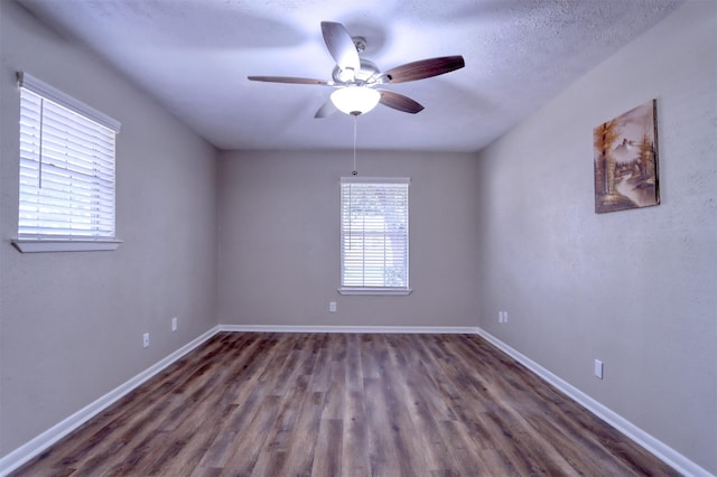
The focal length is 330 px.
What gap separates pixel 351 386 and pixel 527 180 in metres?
2.63

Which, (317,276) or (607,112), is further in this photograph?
(317,276)

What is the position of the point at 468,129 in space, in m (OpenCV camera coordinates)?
(1.24, -1.22, 3.68)

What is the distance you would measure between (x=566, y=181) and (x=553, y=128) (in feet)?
1.74

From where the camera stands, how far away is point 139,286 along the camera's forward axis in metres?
2.81

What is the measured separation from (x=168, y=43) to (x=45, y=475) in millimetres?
2569

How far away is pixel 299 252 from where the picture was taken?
4531mm

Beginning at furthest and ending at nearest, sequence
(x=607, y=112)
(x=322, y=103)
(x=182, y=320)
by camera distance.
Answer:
(x=182, y=320)
(x=322, y=103)
(x=607, y=112)

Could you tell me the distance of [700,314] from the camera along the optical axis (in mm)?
1690

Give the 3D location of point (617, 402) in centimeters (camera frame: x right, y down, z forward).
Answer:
(172, 109, 218)

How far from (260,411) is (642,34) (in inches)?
138

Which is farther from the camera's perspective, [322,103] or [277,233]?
[277,233]

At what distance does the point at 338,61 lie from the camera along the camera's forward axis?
6.07 ft

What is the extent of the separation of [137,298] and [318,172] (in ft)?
8.60

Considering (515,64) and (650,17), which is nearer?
(650,17)

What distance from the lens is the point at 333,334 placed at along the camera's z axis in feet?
14.4

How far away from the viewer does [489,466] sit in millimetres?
1791

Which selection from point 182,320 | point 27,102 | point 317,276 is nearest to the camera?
point 27,102

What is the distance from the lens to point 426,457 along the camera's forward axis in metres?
1.86

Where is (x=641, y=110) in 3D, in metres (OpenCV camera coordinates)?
(1.73, -0.78, 2.01)

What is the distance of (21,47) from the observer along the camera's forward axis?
181 cm

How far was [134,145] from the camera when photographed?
2.75 metres

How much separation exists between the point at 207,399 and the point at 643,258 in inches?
125
